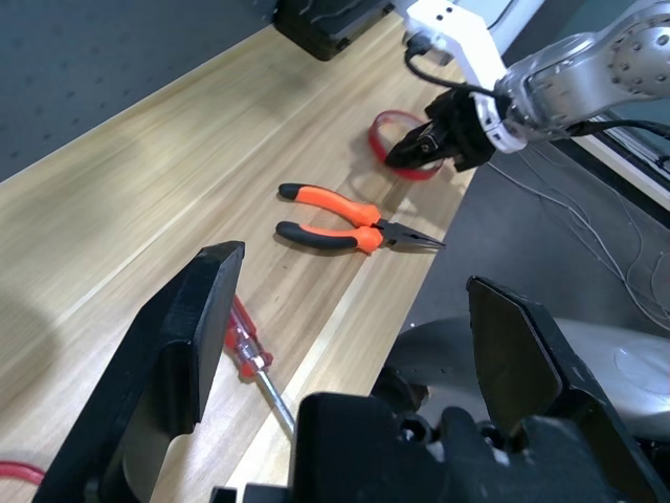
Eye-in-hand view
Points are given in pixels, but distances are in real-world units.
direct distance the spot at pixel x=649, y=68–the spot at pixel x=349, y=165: 246 millimeters.
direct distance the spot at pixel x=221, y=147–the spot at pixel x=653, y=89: 325 millimeters.
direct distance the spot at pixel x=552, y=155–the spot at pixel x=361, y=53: 1464 millimeters.
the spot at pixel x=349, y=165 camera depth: 419 millimeters.
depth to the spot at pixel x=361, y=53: 545 millimeters.
